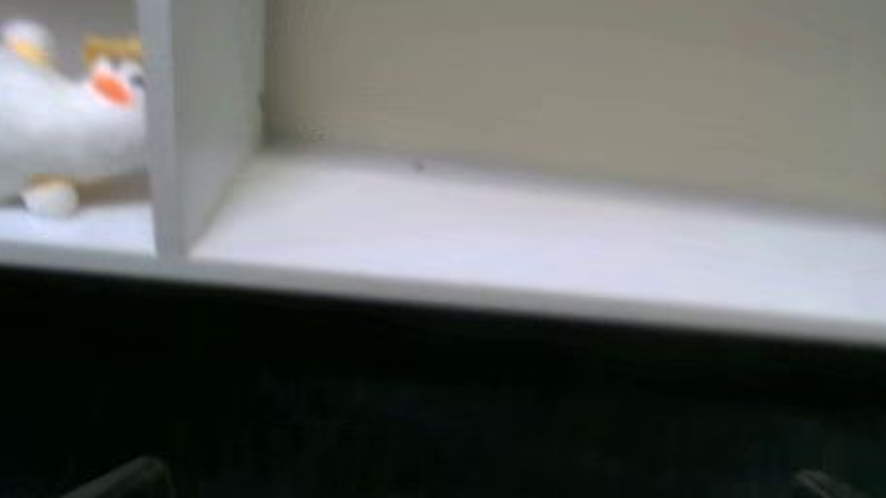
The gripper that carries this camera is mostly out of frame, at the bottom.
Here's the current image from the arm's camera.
Query: How far must the arm move sideways so the gripper is aligned with the white plush duck?
A. 0.210 metres to the left
B. 0.210 metres to the right
Result: A
Query: How far to go forward till I'm level with the white plush duck?
A. 0.197 metres
B. 0.427 metres
Result: A
